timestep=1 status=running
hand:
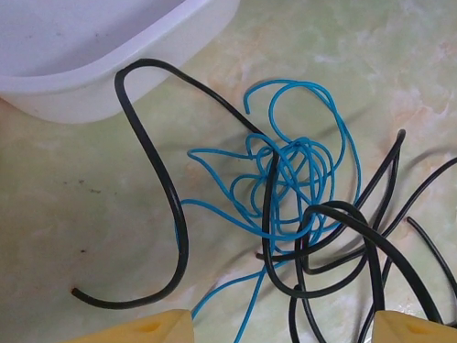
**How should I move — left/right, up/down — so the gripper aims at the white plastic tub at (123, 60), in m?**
left: 0.059 and up: 0.051

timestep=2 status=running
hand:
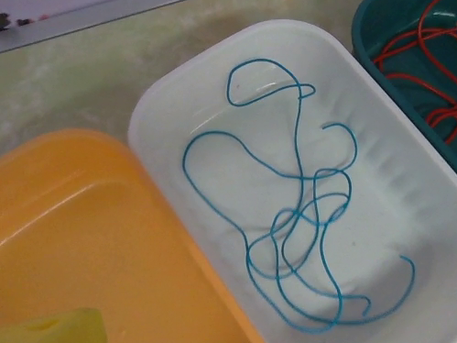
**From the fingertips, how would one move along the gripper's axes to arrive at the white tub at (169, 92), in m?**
left: 0.079, up: 0.013 and forward: 0.177

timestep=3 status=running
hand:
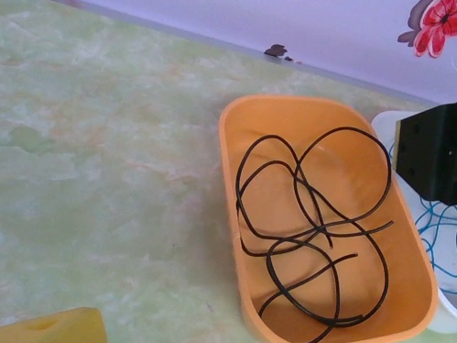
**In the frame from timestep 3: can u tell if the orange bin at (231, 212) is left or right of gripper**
left

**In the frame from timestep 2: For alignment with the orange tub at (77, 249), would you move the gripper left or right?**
left

